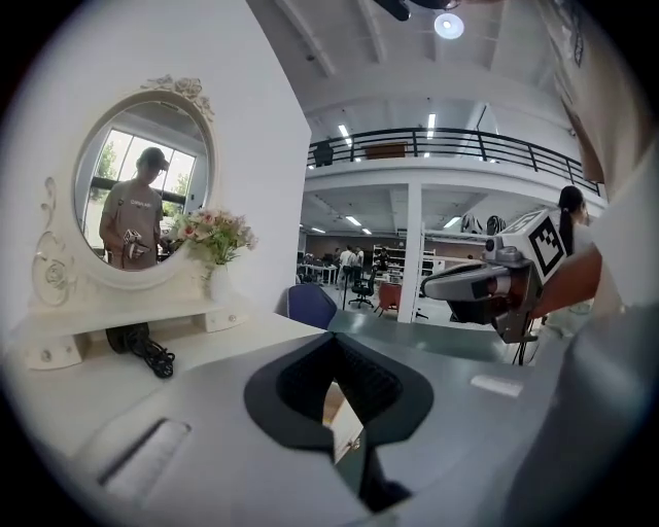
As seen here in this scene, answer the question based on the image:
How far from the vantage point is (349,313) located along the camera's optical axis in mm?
2905

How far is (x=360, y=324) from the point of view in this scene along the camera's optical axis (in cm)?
241.0

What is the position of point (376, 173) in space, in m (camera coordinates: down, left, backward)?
(-1.510, -0.768, -2.442)

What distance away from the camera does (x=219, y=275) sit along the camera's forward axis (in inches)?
17.78

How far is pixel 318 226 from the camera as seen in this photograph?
499.5cm

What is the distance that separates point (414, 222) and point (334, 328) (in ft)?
6.67

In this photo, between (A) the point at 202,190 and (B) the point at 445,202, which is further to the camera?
(B) the point at 445,202

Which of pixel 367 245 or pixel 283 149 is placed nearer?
pixel 283 149

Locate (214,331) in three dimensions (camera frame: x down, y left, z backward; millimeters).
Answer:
(231, 377, -405)

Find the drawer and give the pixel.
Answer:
(338, 403)

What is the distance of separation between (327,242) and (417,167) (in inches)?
137.76

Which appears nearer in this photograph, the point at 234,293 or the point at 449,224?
the point at 234,293

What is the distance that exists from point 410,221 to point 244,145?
235.4 cm

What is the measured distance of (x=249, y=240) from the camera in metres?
0.52

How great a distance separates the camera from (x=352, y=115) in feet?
11.26

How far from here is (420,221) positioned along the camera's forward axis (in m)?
2.18

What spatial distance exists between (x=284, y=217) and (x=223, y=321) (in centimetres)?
66.0

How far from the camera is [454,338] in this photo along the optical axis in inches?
72.12
